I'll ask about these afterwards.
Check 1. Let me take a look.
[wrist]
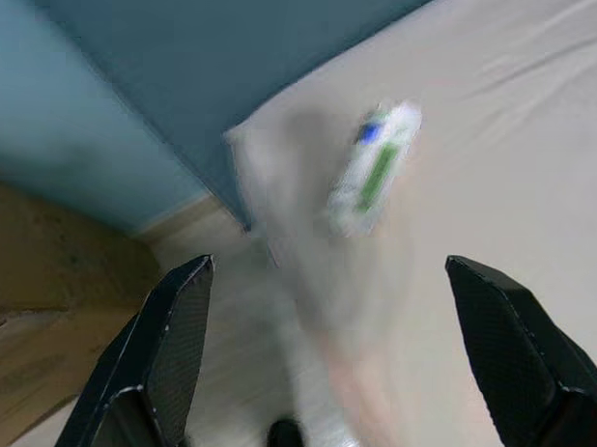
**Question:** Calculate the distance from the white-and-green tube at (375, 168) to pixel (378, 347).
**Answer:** 0.158 meters or so.

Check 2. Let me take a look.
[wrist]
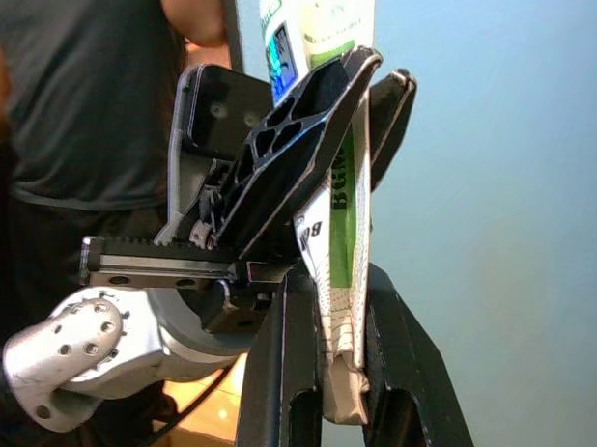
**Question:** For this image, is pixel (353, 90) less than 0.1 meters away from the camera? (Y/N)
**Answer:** Y

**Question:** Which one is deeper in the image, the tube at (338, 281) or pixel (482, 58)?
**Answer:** That's pixel (482, 58).

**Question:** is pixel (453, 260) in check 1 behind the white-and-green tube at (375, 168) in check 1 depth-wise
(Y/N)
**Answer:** N

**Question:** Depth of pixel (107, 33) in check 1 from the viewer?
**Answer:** Roughly 0.293 meters from the viewpoint.

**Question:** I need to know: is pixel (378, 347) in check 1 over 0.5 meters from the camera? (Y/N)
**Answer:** N

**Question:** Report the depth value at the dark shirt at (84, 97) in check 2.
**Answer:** It's 0.641 meters away.

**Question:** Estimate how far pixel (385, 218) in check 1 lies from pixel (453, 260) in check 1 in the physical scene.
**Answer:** 0.238 meters

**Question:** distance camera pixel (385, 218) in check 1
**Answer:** 0.346 meters from the camera.

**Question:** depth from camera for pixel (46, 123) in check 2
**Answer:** It's roughly 0.654 meters from the lens.

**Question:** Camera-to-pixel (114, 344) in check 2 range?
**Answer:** 0.183 meters from the camera.

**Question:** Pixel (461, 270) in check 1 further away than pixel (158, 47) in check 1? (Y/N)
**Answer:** N

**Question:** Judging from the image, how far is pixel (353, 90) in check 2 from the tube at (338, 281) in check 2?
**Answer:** Straight line: 0.039 meters.

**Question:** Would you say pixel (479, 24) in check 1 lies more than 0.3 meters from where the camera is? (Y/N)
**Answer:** Y

